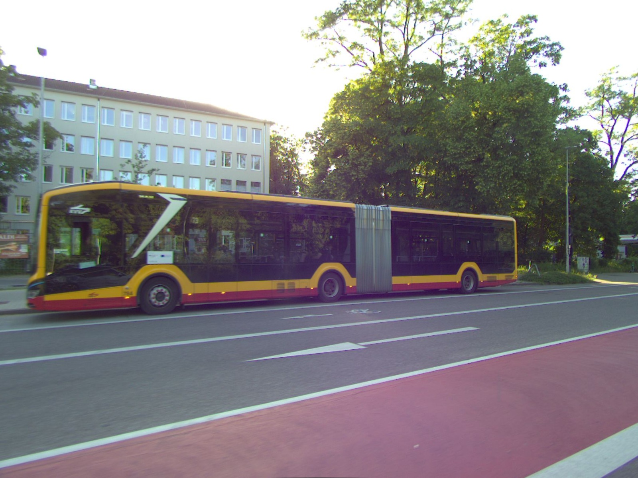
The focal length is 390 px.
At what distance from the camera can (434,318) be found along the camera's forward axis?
8504 millimetres

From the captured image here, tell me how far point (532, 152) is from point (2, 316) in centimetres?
2294

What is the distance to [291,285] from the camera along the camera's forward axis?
11.9 metres

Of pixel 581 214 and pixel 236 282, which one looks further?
pixel 581 214

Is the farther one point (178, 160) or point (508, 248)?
point (178, 160)

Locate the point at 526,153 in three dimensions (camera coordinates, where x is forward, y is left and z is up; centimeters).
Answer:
(2130, -1130, 449)

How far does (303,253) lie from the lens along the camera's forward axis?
12631 millimetres

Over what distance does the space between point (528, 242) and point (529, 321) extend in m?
36.5

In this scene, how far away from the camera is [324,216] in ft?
41.5

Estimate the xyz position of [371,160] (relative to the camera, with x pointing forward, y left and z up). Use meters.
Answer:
(25.43, -3.38, 4.86)

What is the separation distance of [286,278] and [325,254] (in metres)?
1.63

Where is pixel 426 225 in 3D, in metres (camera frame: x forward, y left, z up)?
(15.11, -4.15, 0.50)

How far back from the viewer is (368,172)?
25355mm

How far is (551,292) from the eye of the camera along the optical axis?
14637 millimetres

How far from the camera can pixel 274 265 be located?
1157 centimetres

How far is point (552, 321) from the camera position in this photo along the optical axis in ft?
26.3

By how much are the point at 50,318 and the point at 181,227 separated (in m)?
4.36

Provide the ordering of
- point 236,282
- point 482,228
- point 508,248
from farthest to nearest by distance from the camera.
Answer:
point 508,248 → point 482,228 → point 236,282

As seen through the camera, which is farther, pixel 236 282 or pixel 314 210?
pixel 314 210

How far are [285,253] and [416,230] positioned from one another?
7.84 m

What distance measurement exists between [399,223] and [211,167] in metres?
36.4

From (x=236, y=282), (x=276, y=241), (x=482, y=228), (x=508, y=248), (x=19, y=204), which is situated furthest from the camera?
(x=19, y=204)

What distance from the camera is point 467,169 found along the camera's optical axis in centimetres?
2454
